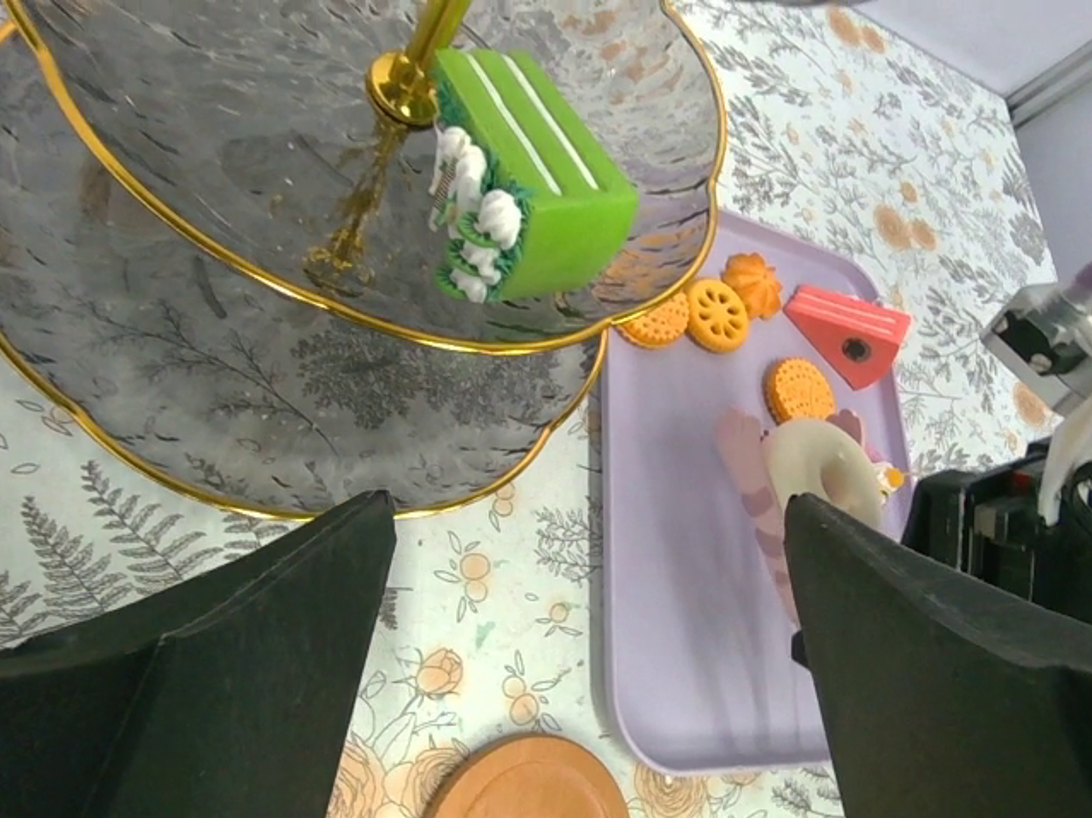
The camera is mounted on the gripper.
(1) does moving the green cake to the tray at column 711, row 692 mean bringing it closer to the camera or farther from the camera?
Solution: Farther
(2) Hey, can you tell me if the green cake is narrower than 20 mm? Yes or no?
Solution: No
(3) If the orange biscuit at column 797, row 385 is your reference, is the tray at column 711, row 692 up or down in this image?
Solution: Down
(4) With respect to the image's vertical axis, is the tray at column 711, row 692 displaced down or up from the green cake?
Solution: Down
(5) In terms of the image's left and right, which way does the green cake go to reach the tray at column 711, row 692?
Solution: Right
